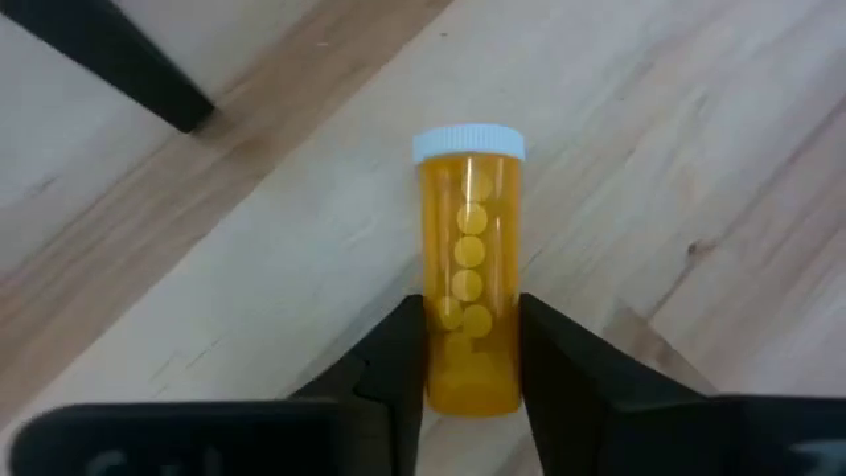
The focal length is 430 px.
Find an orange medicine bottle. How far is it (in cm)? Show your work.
Position in the image: (468, 154)
Opposite edges: (469, 124), (469, 415)
Span in pixels = 415 - 124 = 291 px
Physical span ≈ 6.2 cm
Depth = focal length · physical span / span in pixels = 430 · 6.2 / 291 = 9.2 cm
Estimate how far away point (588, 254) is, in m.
0.112
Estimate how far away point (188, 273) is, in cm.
11.1
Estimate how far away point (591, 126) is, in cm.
11.5
